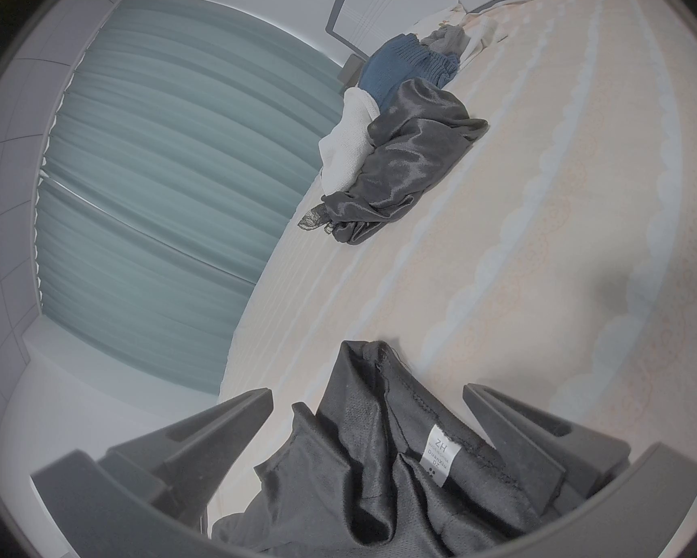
At what distance from the camera does pixel (322, 234) appear? Tell me briefly.
Roughly 43.6 cm.

Camera distance of pixel (257, 379)? Tell me briefly.
Approximately 41.7 cm.

Estimate the distance that separates pixel (322, 234) and pixel (267, 116). Tell me briefly.
Around 129.1 cm, point to point.

90 cm — is pixel (311, 102) closer than that to the camera? True or false?
false

How much distance separates the camera from pixel (267, 116)? Tell me briefly.
Around 113.1 cm.

